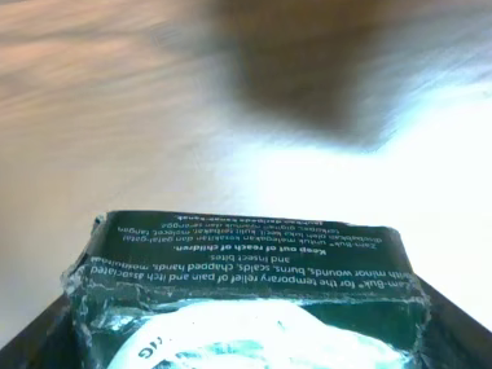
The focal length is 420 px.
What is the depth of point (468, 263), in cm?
15.0
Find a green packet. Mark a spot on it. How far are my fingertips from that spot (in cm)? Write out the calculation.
Where the fingertips would meet: at (228, 307), depth ≈ 9.5 cm
Green packet: at (223, 299), depth ≈ 6.6 cm
Ahead = object depth − fingertip depth = 6.6 − 9.5 = -2.9 cm
Right of the fingertips ≈ -0.1 cm
Down from the fingertips ≈ -1.2 cm
Distance = √(ahead² + right² + down²) = √((-2.9)² + (-0.1)² + (-1.2)²) = 3.1 cm
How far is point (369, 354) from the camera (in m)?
0.069
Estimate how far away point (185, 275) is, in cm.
7.0
